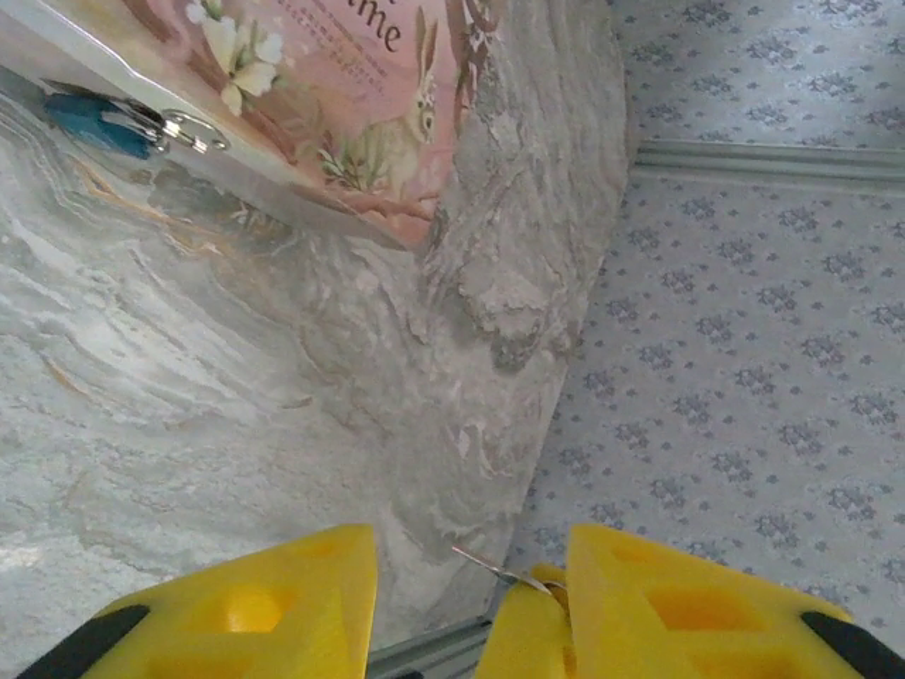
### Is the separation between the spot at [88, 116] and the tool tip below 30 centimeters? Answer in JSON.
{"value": true}

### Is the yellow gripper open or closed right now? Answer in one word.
Open

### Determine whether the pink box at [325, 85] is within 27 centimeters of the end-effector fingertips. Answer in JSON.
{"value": true}

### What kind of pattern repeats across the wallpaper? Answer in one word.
Floral

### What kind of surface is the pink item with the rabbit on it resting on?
A grey marble-look surface

